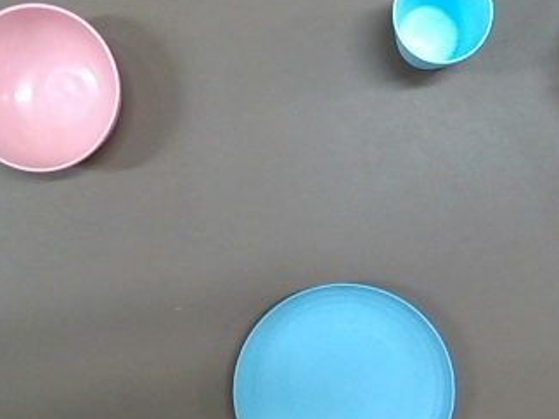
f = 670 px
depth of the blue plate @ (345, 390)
It's 60.7 cm away.

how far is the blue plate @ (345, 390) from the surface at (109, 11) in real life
The distance is about 40.1 cm.

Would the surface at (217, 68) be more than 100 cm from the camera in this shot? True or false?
False

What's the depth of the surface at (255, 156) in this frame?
Roughly 61.5 cm.

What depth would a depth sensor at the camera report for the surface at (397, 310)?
The depth is 60.1 cm.

